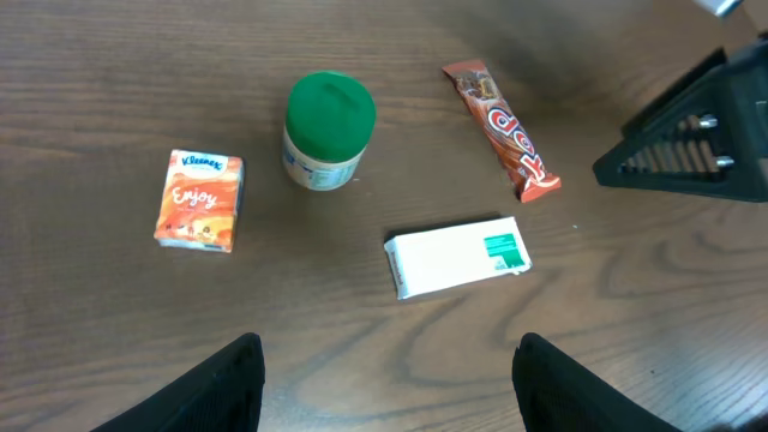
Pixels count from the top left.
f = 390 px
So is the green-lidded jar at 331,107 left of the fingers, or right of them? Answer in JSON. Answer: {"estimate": "left"}
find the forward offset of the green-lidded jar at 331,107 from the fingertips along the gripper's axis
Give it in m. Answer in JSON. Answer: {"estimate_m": 0.222}
